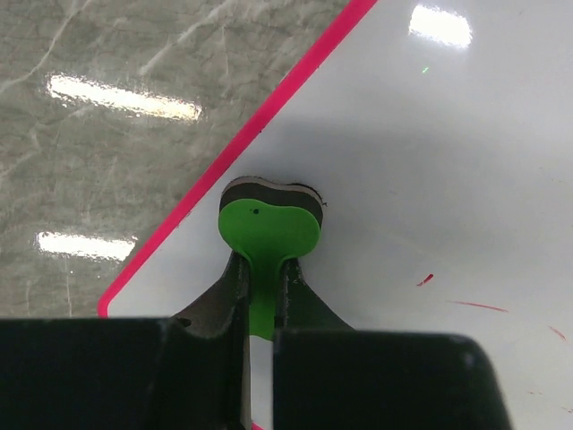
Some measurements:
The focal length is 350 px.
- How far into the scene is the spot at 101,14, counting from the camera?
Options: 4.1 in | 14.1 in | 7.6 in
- 7.6 in
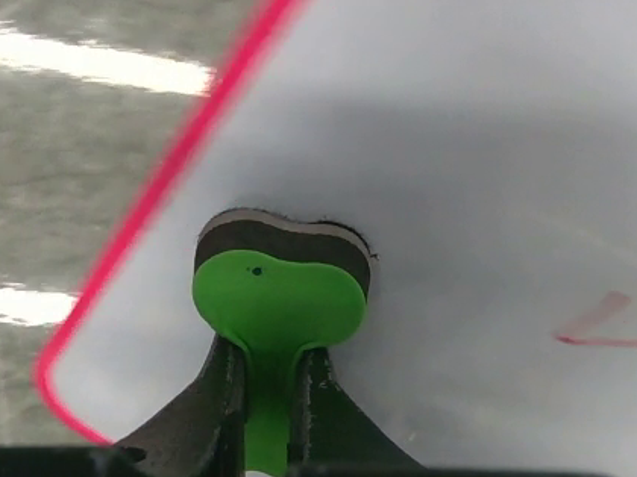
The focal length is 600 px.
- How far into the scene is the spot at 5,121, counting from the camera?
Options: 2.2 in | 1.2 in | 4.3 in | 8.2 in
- 8.2 in
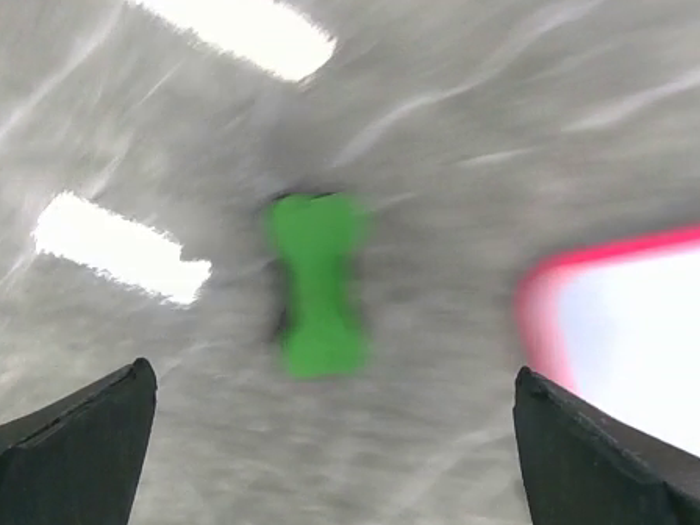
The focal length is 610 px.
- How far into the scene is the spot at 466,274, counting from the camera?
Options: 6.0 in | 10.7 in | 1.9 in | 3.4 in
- 10.7 in
